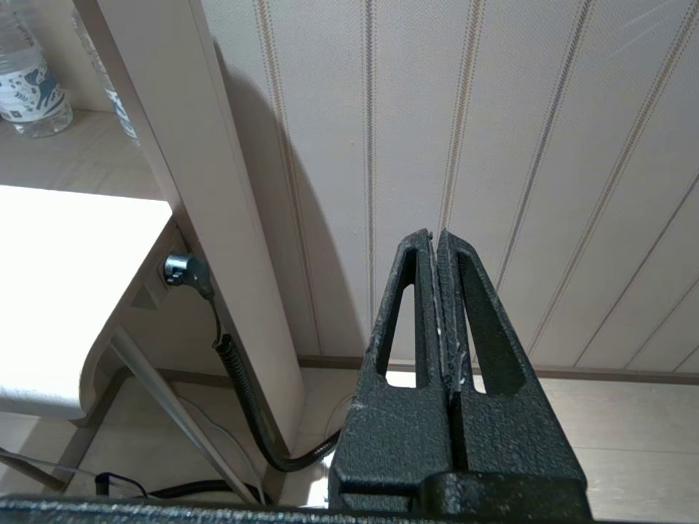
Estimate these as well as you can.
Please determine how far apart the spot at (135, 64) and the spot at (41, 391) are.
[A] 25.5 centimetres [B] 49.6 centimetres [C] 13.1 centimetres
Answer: A
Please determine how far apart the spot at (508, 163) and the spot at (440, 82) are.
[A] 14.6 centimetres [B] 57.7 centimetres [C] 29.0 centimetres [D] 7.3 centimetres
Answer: A
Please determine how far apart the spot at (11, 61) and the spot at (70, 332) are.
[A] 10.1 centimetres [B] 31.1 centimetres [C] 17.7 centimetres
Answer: B
